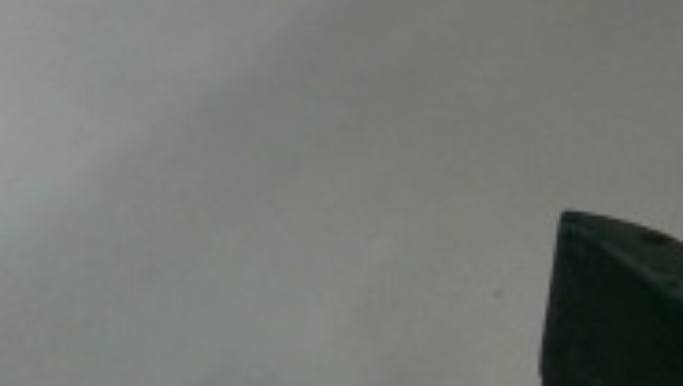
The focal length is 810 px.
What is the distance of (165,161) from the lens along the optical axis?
0.564ft

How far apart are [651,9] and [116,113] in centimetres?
13.8

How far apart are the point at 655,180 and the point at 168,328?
10.7 centimetres

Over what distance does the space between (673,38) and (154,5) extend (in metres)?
0.130

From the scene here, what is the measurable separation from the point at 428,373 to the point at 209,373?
39 mm

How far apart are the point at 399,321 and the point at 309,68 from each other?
0.232 ft

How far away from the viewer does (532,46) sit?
0.683 feet

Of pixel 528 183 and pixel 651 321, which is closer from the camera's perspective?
pixel 651 321

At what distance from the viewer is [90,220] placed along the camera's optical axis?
0.523ft

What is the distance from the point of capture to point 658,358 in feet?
0.274

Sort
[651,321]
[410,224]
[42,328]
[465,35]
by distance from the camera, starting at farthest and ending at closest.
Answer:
[465,35], [410,224], [42,328], [651,321]

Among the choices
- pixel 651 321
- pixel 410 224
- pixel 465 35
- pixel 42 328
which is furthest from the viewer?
pixel 465 35

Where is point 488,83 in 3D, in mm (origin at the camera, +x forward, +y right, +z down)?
(198, 33, -26)

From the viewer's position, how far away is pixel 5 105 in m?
0.178

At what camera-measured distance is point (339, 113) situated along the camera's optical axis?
187mm

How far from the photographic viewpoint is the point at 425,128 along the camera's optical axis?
0.186m

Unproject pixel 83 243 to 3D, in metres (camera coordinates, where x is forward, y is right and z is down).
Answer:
(0.156, -0.052, 0.010)

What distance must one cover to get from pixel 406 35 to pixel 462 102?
26 millimetres

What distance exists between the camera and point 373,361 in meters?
0.147

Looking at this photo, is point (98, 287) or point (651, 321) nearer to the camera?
point (651, 321)

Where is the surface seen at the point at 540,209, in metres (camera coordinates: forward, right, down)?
(0.175, 0.040, 0.004)

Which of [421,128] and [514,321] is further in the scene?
[421,128]

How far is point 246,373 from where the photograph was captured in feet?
0.467
